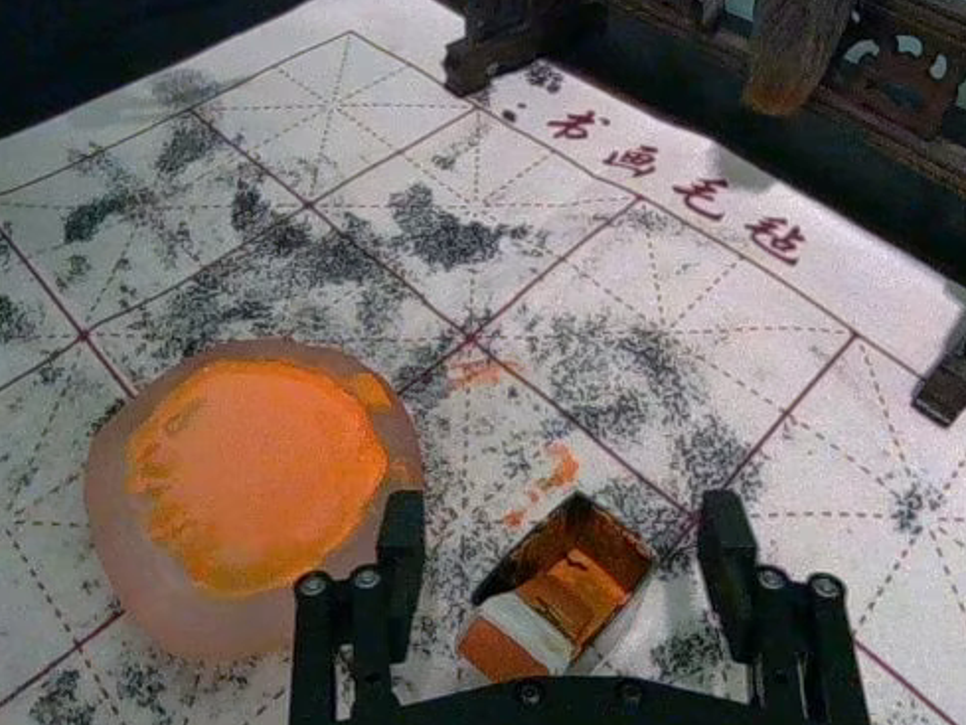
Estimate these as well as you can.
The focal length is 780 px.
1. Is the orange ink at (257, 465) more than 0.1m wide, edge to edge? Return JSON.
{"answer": false}
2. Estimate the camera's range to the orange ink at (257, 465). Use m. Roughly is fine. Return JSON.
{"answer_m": 0.23}
